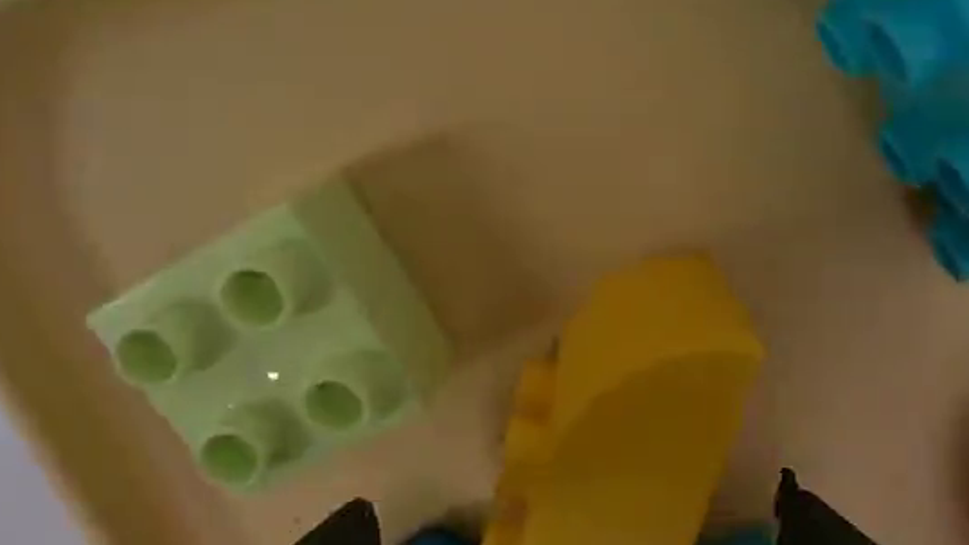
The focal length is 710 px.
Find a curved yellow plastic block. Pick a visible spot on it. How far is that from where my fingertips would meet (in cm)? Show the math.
Where the fingertips would meet: at (581, 533), depth ~ 9.5 cm
Curved yellow plastic block: at (644, 454), depth ~ 8.1 cm
Ahead = object depth - fingertip depth = 8.1 - 9.5 = -1.4 cm
Right of the fingertips ~ 0.7 cm
Down from the fingertips ~ -1.4 cm
Total distance = sqrt(ahead**2 + right**2 + down**2) = sqrt((-1.4)**2 + 0.7**2 + (-1.4)**2) = 2.1 cm
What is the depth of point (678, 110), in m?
0.096
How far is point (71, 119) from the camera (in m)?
0.096
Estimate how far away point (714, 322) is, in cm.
8.4
